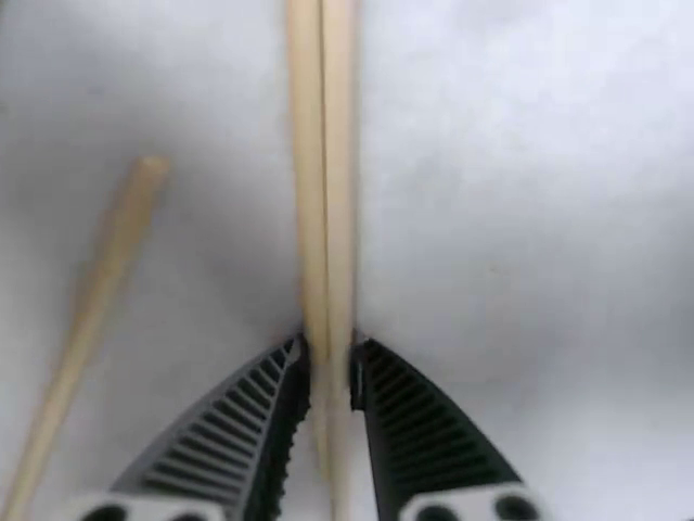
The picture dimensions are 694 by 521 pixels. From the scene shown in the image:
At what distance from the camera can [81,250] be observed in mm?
107

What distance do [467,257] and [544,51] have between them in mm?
47

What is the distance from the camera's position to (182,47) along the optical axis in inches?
3.52

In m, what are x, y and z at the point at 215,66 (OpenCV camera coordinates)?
(-0.022, -0.035, 0.092)

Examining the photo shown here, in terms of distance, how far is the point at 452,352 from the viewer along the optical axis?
13.4 centimetres

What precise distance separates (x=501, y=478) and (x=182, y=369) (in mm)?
80

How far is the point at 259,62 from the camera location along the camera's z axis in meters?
0.093

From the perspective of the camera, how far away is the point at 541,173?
0.107 meters

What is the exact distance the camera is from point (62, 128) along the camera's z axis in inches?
3.67

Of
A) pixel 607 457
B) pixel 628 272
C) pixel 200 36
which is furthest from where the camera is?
pixel 607 457

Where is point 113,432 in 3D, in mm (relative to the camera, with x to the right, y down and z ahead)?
(-61, 49, 136)

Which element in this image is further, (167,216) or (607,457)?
(607,457)

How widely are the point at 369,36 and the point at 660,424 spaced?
15.3 centimetres

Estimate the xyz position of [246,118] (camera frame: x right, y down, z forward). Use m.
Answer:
(-0.018, -0.027, 0.098)

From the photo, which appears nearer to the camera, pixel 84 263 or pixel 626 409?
pixel 84 263

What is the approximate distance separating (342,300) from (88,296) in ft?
0.192

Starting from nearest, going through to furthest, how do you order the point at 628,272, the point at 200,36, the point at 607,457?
the point at 200,36
the point at 628,272
the point at 607,457

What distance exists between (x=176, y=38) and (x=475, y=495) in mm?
93

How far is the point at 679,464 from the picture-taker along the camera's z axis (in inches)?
6.77

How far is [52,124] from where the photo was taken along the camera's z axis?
0.093 metres

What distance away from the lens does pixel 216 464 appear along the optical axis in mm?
89

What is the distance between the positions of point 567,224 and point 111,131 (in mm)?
100

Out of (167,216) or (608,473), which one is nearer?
(167,216)
